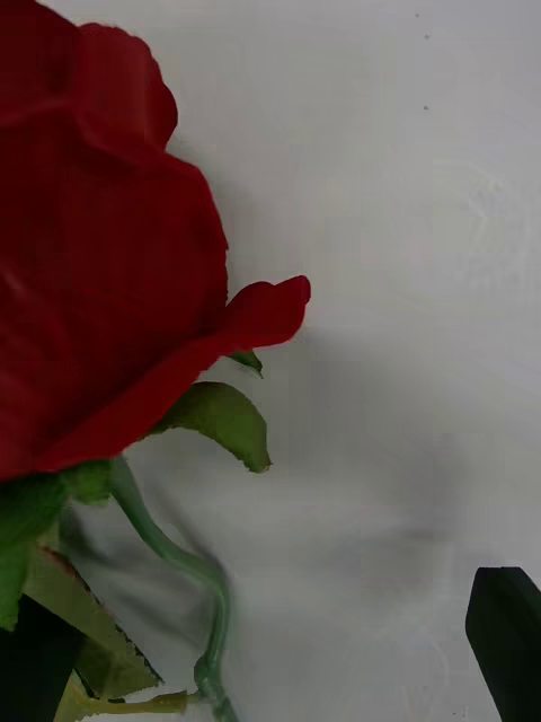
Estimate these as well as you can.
Q1. Compute the depth of the red bloom near 102,248 in camera coordinates. Use a full sentence.
A1. The camera is separated from the red bloom near 102,248 by 82 millimeters.

Q2. does point 125,31 sit further than 130 millimeters away from the lens
A2. no

Q3. Of point 470,520 and point 161,219, which has the smaller depth? Use a full sentence.
A3. Of the two, point 470,520 and point 161,219, the one nearest the camera is point 161,219.

